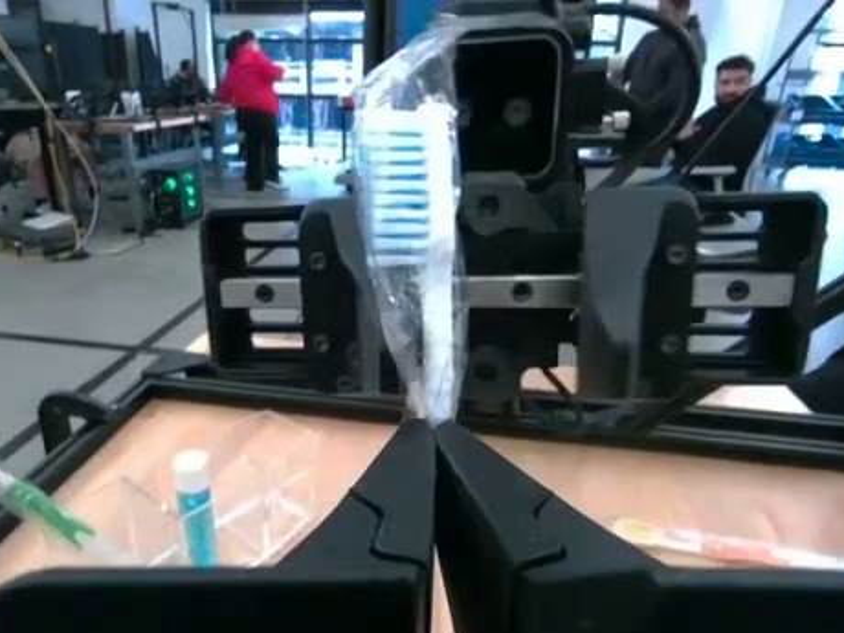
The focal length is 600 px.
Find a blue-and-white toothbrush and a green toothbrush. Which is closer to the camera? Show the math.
Blue-and-white toothbrush: pixel (402, 204), depth ~ 10.4 cm
Green toothbrush: pixel (33, 505), depth ~ 33.9 cm
Depths: 10.4 < 33.9
Answer: blue-and-white toothbrush
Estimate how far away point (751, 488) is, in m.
0.52
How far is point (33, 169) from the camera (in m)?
4.22
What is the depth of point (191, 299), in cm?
325.2
